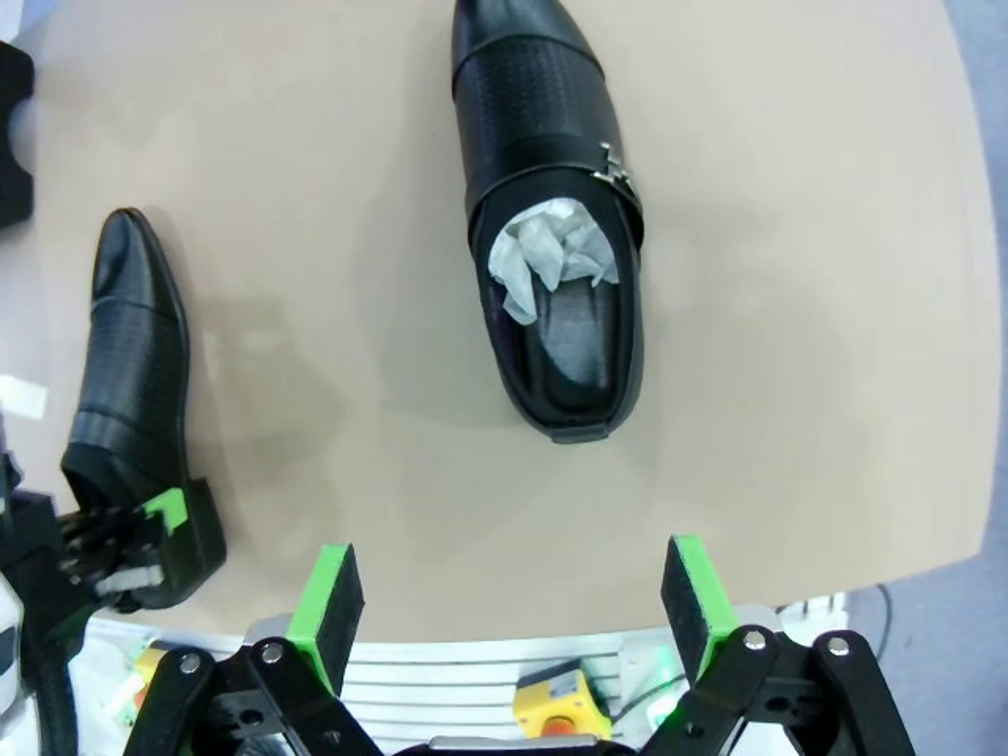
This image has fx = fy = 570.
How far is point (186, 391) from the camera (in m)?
0.358
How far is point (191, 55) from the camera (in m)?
0.323
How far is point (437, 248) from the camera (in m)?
0.334
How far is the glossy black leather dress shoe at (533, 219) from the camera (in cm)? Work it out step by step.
True span ≈ 7.7 cm
Edge pixels: (470, 226), (639, 208)
Span in the image = √((639 − 470)² + (226 − 208)²) = 170 px
Distance from the camera = focal length × true span / span in the image = 570 × 7.7 / 170 = 25.8 cm
